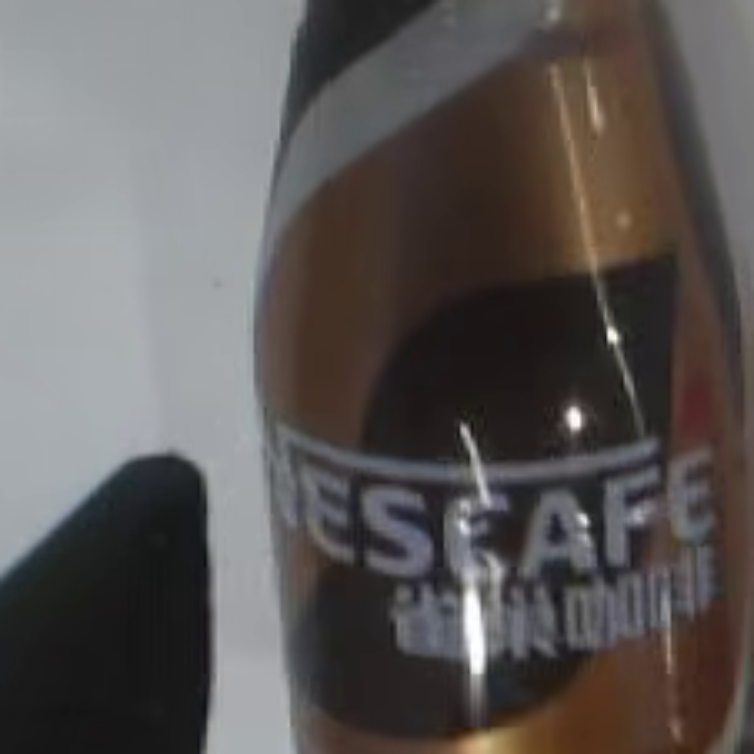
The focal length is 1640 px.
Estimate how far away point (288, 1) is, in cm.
20.6
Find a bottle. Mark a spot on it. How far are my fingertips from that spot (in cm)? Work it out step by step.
Where the fingertips would meet: pixel (575, 572), depth ~ 12.0 cm
Bottle: pixel (495, 231), depth ~ 16.1 cm
Ahead = object depth - fingertip depth = 16.1 - 12.0 = 4.1 cm
Right of the fingertips ~ -0.7 cm
Down from the fingertips ~ -2.3 cm
Straight-line distance = sqrt(ahead**2 + right**2 + down**2) = sqrt(4.1**2 + (-0.7)**2 + (-2.3)**2) = 4.8 cm
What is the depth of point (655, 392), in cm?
16.6
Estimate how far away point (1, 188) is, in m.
0.216
